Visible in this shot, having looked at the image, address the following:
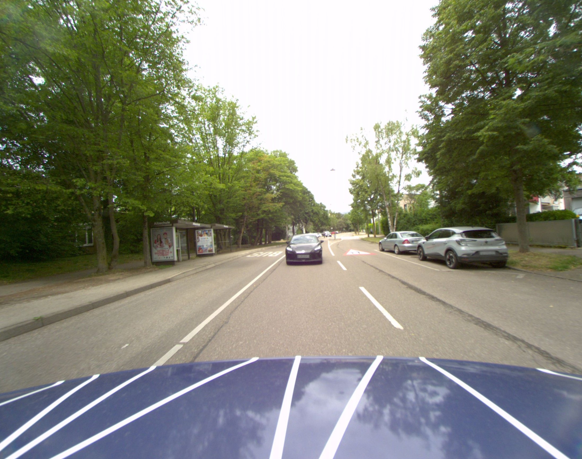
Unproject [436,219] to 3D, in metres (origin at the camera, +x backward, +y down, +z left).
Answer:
(-23.86, -0.96, -14.69)

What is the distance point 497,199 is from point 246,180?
21.8 m

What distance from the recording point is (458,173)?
10658mm

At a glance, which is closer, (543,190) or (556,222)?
(556,222)

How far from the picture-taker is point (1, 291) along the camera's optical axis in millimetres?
9148

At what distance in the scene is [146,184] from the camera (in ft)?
36.9

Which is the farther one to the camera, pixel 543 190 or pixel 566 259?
pixel 543 190

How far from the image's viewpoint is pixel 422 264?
11134 millimetres

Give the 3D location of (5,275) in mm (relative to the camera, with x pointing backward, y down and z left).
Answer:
(-11766, 2179, 13344)

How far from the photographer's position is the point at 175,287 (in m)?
8.35

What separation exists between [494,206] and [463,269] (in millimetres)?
9949

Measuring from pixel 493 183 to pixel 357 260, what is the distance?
7.67 meters

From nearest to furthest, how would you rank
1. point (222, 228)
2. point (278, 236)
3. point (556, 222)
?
point (556, 222) → point (222, 228) → point (278, 236)

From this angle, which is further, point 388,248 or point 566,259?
point 388,248

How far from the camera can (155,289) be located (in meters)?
7.78

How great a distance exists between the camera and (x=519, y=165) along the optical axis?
7254 millimetres

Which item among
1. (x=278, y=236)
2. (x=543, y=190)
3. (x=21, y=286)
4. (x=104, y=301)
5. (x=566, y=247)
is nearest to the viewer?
(x=104, y=301)

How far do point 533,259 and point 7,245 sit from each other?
22169 millimetres

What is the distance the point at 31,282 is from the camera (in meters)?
11.4

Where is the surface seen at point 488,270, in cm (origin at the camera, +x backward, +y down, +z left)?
(-906, 158, -765)

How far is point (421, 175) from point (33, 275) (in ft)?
96.9

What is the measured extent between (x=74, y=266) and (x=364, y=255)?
58.7ft

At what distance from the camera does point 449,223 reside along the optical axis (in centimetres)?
1937
